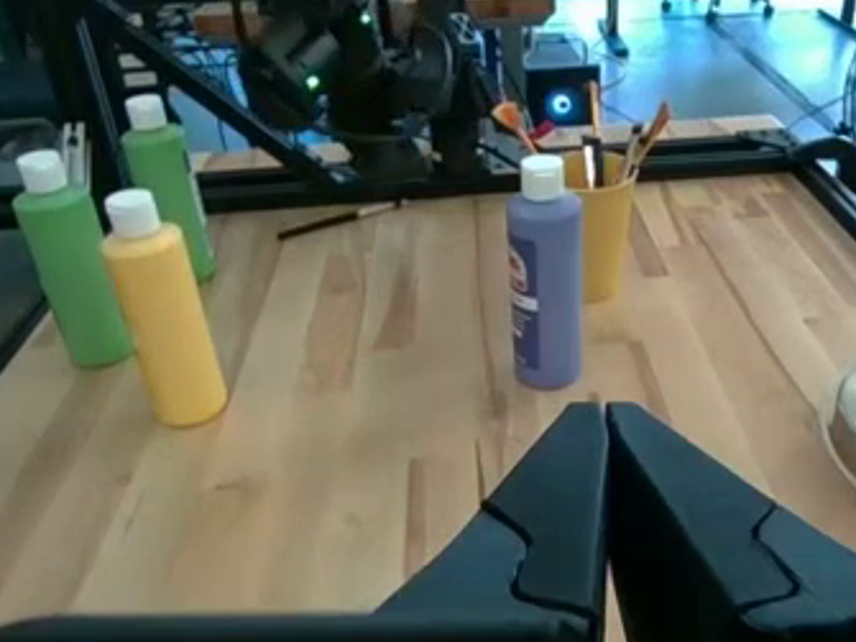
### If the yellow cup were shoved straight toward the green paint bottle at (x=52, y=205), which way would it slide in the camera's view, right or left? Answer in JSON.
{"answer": "left"}

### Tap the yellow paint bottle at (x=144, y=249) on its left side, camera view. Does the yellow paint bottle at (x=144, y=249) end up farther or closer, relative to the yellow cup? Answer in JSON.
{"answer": "closer"}

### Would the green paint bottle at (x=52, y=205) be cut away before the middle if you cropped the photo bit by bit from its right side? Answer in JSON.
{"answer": "no"}

